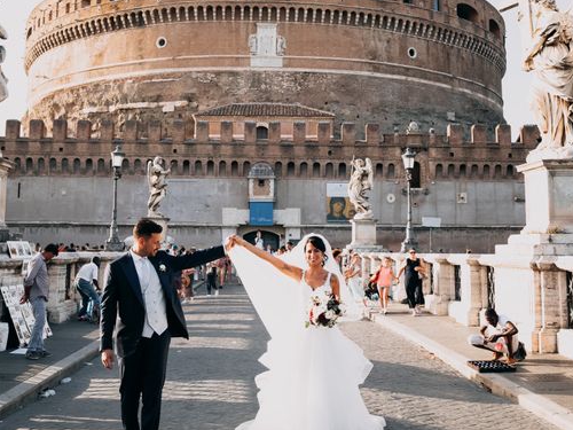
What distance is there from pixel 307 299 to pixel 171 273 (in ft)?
3.01

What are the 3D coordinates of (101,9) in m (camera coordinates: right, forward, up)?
(-12.77, 43.89, 14.15)

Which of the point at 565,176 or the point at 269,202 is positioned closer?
the point at 565,176

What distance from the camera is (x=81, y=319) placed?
10.8 meters

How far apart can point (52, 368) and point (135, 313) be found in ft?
10.5

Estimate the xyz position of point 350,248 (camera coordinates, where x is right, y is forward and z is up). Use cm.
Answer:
(222, 2243, -116)

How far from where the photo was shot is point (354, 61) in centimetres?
4284

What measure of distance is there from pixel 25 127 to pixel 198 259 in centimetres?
4962

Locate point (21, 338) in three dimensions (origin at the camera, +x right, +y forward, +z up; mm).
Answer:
(-3142, 7530, -1466)

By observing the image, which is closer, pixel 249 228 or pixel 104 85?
pixel 249 228

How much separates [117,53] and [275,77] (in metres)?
11.3

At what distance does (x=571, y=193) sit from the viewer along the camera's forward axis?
24.5ft

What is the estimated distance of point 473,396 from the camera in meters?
5.71

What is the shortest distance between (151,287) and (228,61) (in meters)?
39.5

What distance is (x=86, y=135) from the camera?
34.5 m

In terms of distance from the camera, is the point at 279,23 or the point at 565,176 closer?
the point at 565,176

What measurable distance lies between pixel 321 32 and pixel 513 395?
39370 mm

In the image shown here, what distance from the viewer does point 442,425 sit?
474cm

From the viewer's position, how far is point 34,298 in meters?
7.24

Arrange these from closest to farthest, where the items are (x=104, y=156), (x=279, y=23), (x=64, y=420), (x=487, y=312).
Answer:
(x=64, y=420)
(x=487, y=312)
(x=104, y=156)
(x=279, y=23)

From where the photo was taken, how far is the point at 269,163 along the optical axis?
34633mm

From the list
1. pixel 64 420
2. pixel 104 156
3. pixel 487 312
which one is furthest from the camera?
pixel 104 156

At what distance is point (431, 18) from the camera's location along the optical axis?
44.8m
